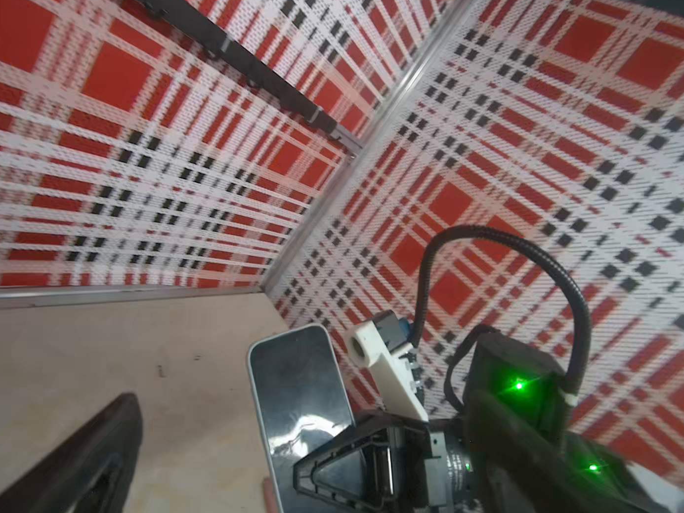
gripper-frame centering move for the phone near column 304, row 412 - right: 3 mm, down: 157 mm
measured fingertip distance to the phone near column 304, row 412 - 193 mm
